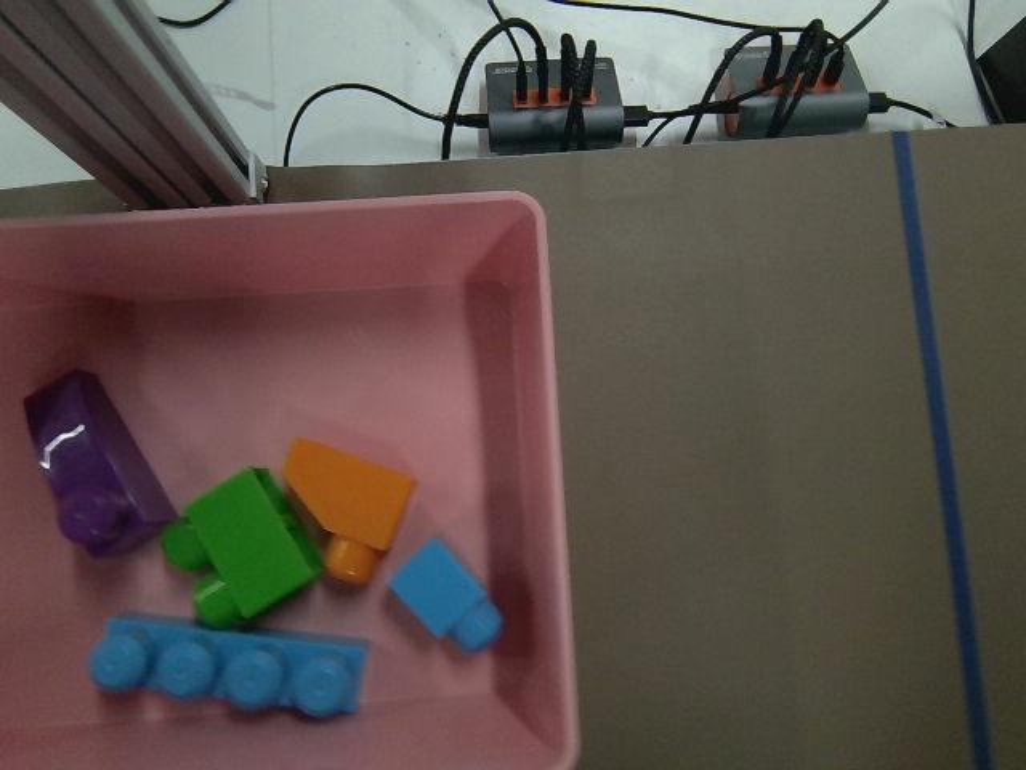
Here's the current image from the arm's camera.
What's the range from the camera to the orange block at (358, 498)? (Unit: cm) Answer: Its depth is about 36.6 cm.
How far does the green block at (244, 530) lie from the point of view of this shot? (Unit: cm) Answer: The green block at (244, 530) sits about 36.3 cm away.
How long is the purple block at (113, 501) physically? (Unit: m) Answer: It comes to about 0.094 m.
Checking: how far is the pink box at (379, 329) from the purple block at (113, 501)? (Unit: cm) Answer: That's roughly 15.4 cm.
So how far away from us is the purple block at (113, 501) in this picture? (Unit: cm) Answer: Close to 34.1 cm.
